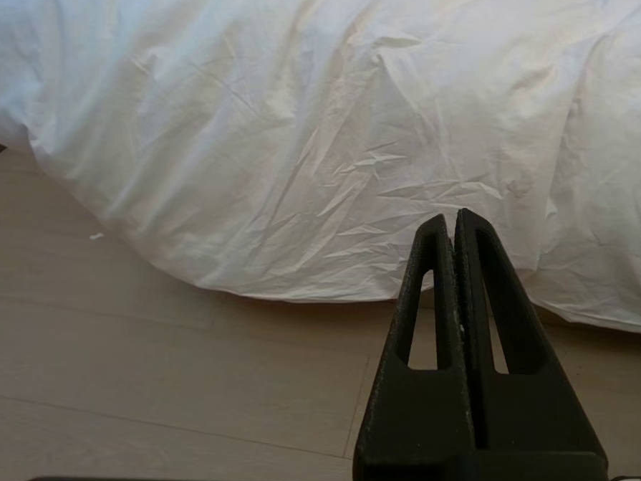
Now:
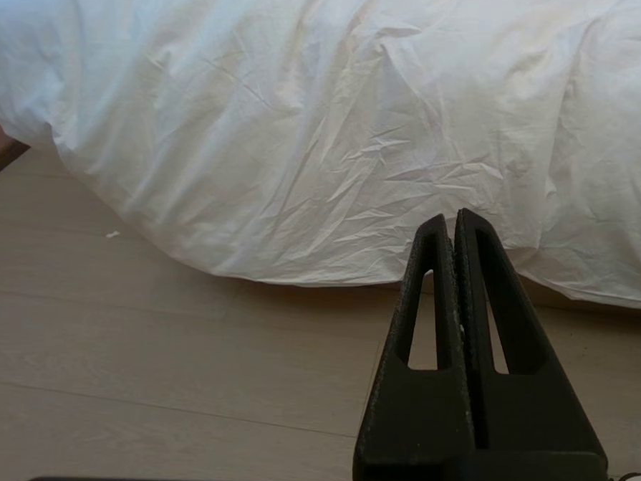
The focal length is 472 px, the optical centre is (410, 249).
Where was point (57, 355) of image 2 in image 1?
[33, 364]
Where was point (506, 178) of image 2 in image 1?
[506, 198]
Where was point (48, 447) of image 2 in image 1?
[19, 462]
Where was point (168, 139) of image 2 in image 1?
[152, 146]
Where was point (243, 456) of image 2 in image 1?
[225, 475]
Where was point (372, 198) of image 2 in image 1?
[365, 213]
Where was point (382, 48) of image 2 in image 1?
[378, 58]
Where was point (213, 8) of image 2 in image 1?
[201, 10]
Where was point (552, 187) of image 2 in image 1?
[553, 208]
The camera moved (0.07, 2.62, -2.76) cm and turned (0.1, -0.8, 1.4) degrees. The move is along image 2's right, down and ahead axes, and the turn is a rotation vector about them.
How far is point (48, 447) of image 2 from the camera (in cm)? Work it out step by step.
Same point in image 1: (19, 462)
Lens distortion: small
With the camera's turn undone = (19, 462) rotated by (-0.1, 0.8, -1.4) degrees = (35, 470)
Parallax in y = 470 - 447 = 23 px
Pixels from centre = 470 - 249 = 221 px
Depth = (focal length × move down - pixels from centre × move ahead) / parallax = (472 × 2.62 - 221 × (-2.76)) / 23 = (1236.64 - (-609.96)) / 23 = 1846.6 / 23 = 80.3 cm
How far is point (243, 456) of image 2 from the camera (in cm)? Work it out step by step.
Same point in image 1: (225, 475)
Lens distortion: small
With the camera's turn undone = (225, 475) rotated by (-0.1, 0.8, -1.4) degrees = (238, 479)
Parallax in y = 479 - 456 = 23 px
Pixels from centre = 479 - 249 = 230 px
Depth = (focal length × move down - pixels from centre × move ahead) / parallax = (472 × 2.62 - 230 × (-2.76)) / 23 = (1236.64 - (-634.8)) / 23 = 1871.44 / 23 = 81.4 cm
